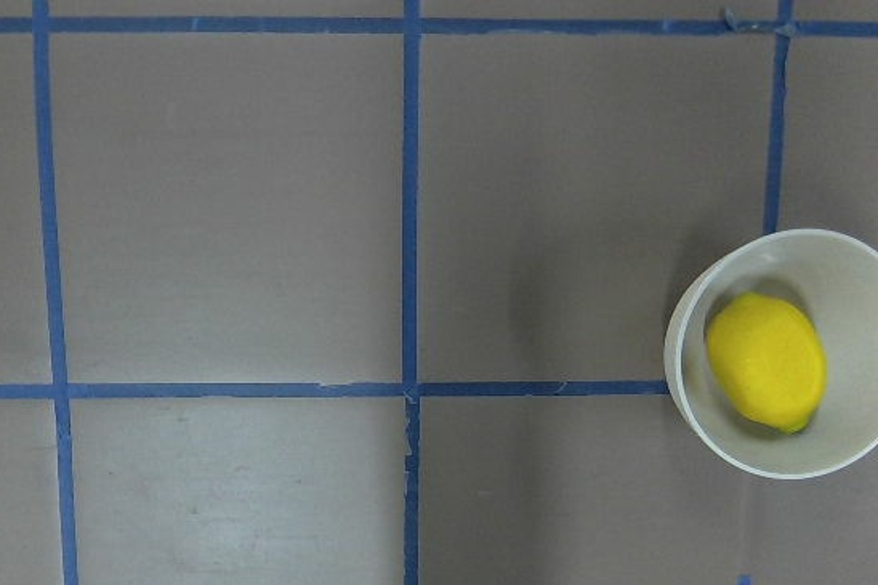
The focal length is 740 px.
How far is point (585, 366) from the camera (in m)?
0.511
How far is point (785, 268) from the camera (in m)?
0.492
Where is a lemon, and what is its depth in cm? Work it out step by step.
Position in the image: (766, 353)
Edge pixels: (730, 301), (809, 418)
Span in the image = √((809 - 730)² + (418 - 301)²) = 141 px
Physical span ≈ 8.9 cm
Depth = focal length × physical span / span in the image = 740 × 8.9 / 141 = 46.7 cm
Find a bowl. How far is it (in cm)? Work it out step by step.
Position in the image: (822, 271)
Edge pixels: (770, 236), (770, 476)
Span in the image = 476 - 236 = 240 px
Physical span ≈ 14.6 cm
Depth = focal length × physical span / span in the image = 740 × 14.6 / 240 = 45.0 cm
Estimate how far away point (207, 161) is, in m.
0.487
